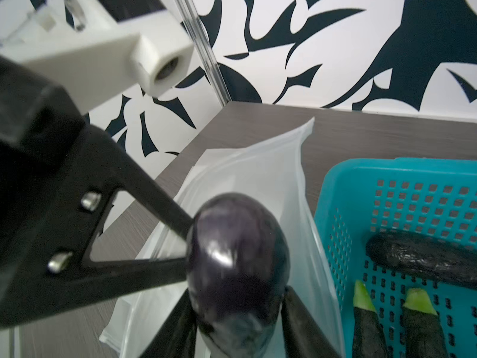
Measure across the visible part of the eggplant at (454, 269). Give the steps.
True size ~ 3.4 cm
Edge pixels: (451, 283), (460, 248)
Apparent size = sqrt((460 - 451)**2 + (283 - 248)**2) = 36 px
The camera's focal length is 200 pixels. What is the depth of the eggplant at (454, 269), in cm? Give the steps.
Distance from the camera = focal length * true size / apparent size = 200 * 3.4 / 36 = 18.9 cm
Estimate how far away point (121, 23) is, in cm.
9.0
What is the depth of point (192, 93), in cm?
62.8
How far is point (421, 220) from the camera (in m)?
0.22
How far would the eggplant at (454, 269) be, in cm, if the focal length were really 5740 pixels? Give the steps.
Distance from the camera = focal length * true size / apparent size = 5740 * 3.4 / 36 = 542.1 cm
